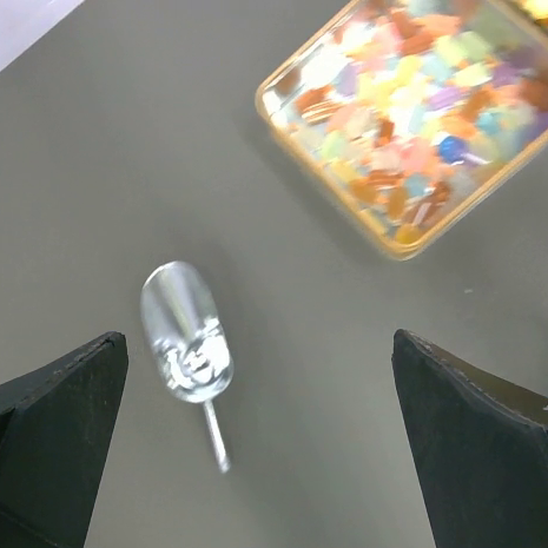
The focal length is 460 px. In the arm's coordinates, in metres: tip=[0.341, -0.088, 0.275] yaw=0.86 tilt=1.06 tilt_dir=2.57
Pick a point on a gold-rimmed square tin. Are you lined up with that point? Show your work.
Gold-rimmed square tin: pixel (490, 18)
Where the gripper would land if lowered vertically: (333, 355)
Error right in the picture ≈ 0.136 m
Error up in the picture ≈ 0.265 m
Picture right, in the arm's axes = (cos(yaw), sin(yaw)) = (cos(0.86), sin(0.86)) = (0.652, 0.758)
Picture up, in the arm's axes = (-sin(yaw), cos(yaw)) = (-0.758, 0.652)
Move = error right × picture right + error up × picture up = 0.136 × (0.652, 0.758) + 0.265 × (-0.758, 0.652) = (-0.112, 0.276) m
Target = tip + move = (0.341, -0.088) + (-0.112, 0.276) = (0.229, 0.188) m
Length of the move = √((-0.112)² + 0.276²) = 0.298 m
Lined up (within 0.02 m)? 0.298 ≥ 0.02, so no
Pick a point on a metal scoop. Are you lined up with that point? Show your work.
Metal scoop: pixel (179, 311)
Where the gripper would land if lowered vertically: (333, 355)
Error right in the picture ≈ -0.117 m
Error up in the picture ≈ 0.034 m
Picture right, in the arm's axes = (cos(yaw), sin(yaw)) = (cos(0.86), sin(0.86)) = (0.652, 0.758)
Picture up, in the arm's axes = (-sin(yaw), cos(yaw)) = (-0.758, 0.652)
Move = error right × picture right + error up × picture up = -0.117 × (0.652, 0.758) + 0.034 × (-0.758, 0.652) = (-0.102, -0.067) m
Target = tip + move = (0.341, -0.088) + (-0.102, -0.067) = (0.239, -0.155) m
Length of the move = √((-0.102)² + (-0.067)²) = 0.122 m
Lined up (within 0.02 m)? 0.122 ≥ 0.02, so no
